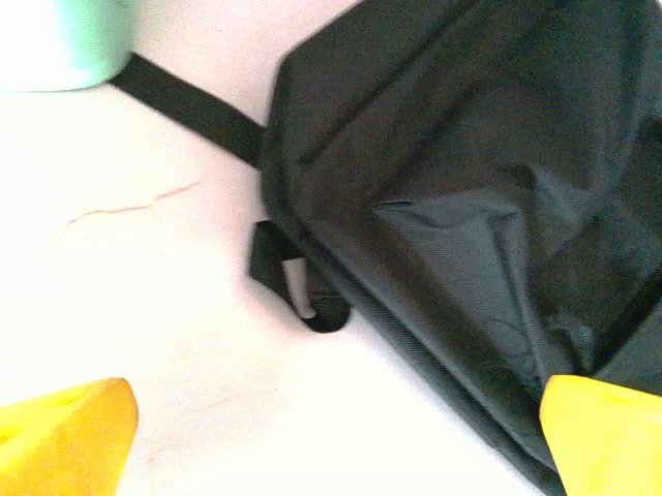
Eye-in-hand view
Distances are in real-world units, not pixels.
How much is the distance from pixel x=341, y=396 to pixel x=283, y=295? The Euclidean distance from pixel x=341, y=396 to pixel x=283, y=295 measures 0.070 metres.
Could you estimate how far pixel x=283, y=295 is from the camera? The depth of pixel x=283, y=295 is 0.224 metres.
delta depth pixel x=605, y=88 vs pixel x=439, y=199? Pixel x=605, y=88 is farther from the camera than pixel x=439, y=199 by 0.038 metres.
